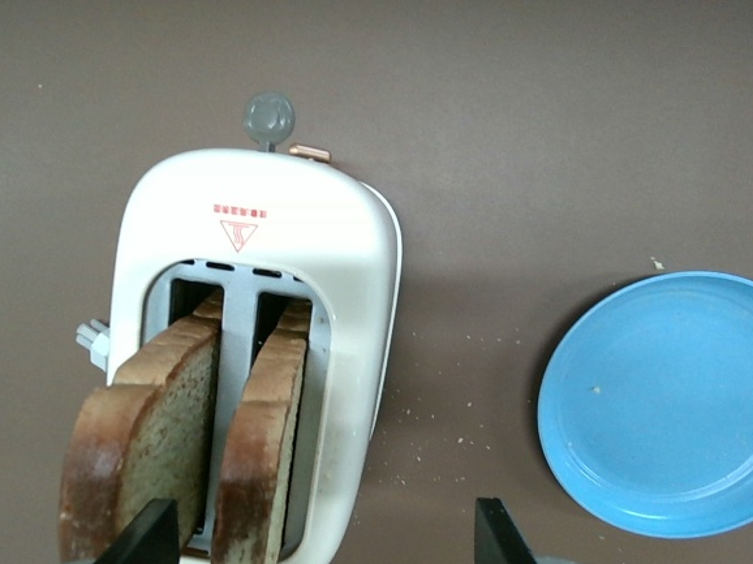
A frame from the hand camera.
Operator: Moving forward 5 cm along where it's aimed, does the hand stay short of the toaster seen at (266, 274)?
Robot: Yes
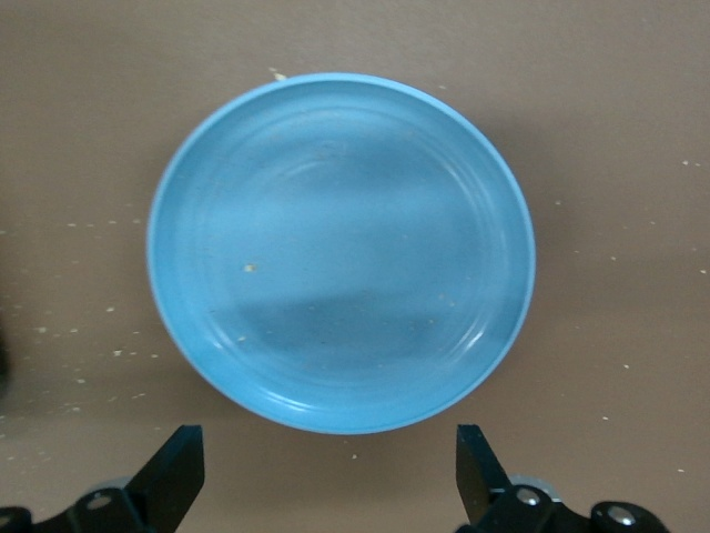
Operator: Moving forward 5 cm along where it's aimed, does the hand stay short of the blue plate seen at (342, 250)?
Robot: Yes
